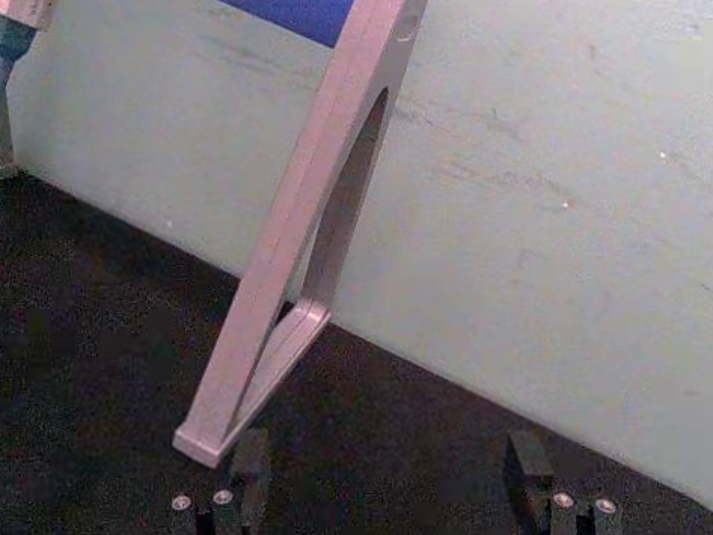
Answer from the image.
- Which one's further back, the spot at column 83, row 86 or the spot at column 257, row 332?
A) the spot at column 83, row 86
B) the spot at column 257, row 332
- A) the spot at column 83, row 86
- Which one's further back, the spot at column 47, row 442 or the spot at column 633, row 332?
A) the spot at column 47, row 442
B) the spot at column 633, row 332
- B) the spot at column 633, row 332
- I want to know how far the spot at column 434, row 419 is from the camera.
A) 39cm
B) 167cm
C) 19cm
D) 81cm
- A) 39cm
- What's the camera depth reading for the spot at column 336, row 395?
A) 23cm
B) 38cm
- B) 38cm
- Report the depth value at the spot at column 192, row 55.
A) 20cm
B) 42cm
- B) 42cm
